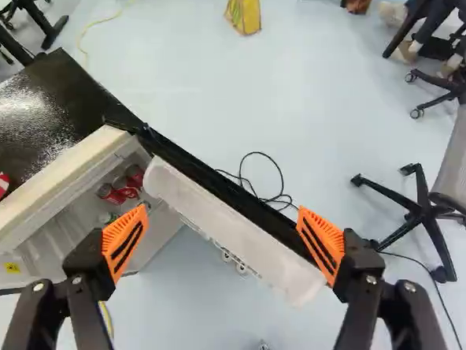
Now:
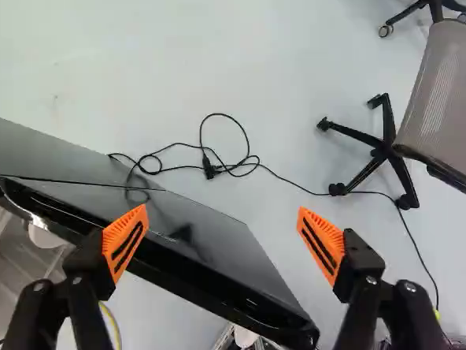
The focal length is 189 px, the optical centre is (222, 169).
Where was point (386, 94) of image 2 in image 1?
[419, 164]
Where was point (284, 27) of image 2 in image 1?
[325, 98]
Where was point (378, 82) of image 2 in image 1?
[410, 154]
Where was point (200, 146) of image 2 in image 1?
[238, 176]
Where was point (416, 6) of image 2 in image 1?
[445, 98]
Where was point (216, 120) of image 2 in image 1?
[256, 157]
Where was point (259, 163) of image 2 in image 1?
[291, 203]
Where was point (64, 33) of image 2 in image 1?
[151, 74]
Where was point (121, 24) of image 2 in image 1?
[195, 76]
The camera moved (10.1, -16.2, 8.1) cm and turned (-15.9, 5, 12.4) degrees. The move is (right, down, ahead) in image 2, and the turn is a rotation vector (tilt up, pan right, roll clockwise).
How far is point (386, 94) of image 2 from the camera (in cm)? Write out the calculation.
Match in image 1: (419, 164)
Lens distortion: too large to triangulate
Depth ≈ 101.8 cm
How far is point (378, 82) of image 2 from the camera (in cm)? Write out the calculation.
Match in image 1: (410, 154)
Lens distortion: too large to triangulate
Depth ≈ 114.1 cm
